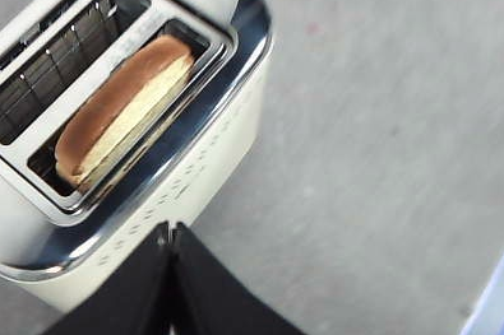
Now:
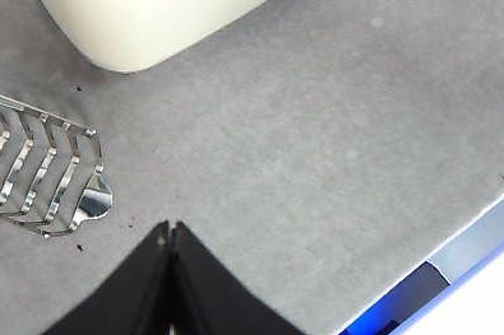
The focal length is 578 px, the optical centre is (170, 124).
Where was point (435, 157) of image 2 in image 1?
[399, 307]
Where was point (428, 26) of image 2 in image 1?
[353, 182]
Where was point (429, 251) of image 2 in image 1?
out of view
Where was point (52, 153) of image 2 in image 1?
out of view
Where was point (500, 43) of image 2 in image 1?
[420, 180]
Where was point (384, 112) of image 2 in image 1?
[341, 276]
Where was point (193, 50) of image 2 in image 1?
hidden
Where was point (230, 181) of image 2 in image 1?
out of view
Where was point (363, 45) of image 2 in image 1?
[303, 216]
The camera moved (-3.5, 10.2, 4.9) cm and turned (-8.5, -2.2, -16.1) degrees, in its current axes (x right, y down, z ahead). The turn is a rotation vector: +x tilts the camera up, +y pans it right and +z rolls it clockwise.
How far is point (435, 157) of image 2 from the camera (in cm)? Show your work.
Same point in image 1: (399, 307)
Lens distortion: small
Without the rotation = (399, 307) rotated by (8.5, 2.2, 16.1) degrees = (368, 276)
Disparity in y = 276 - 157 = 119 px
Pixels from centre = 276 - 124 = 152 px
Depth = (focal length * move down - pixels from centre * move ahead) / disparity = (578 * 10.2 - 152 * 4.9) / 119 = (5895.6 - 744.8) / 119 = 5150.8 / 119 = 43.3 cm
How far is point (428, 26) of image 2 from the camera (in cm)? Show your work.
Same point in image 1: (353, 182)
Lens distortion: small
Without the rotation = (353, 182) rotated by (8.5, 2.2, 16.1) degrees = (364, 149)
Disparity in y = 149 - 26 = 123 px
Pixels from centre = 149 - 124 = 25 px
Depth = (focal length * move down - pixels from centre * move ahead) / disparity = (578 * 10.2 - 25 * 4.9) / 123 = (5895.6 - 122.5) / 123 = 5773.1 / 123 = 46.9 cm
